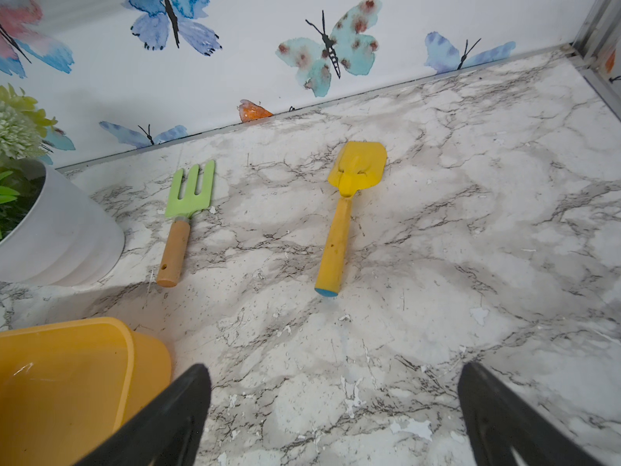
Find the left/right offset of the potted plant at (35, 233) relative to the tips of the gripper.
left 0.298 m
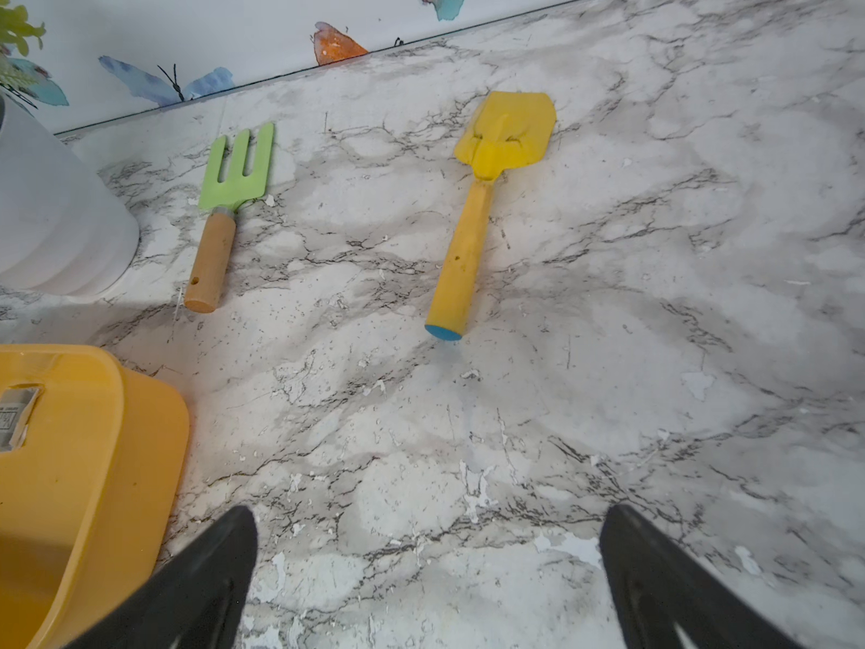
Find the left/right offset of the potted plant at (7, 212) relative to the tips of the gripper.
left 0.285 m
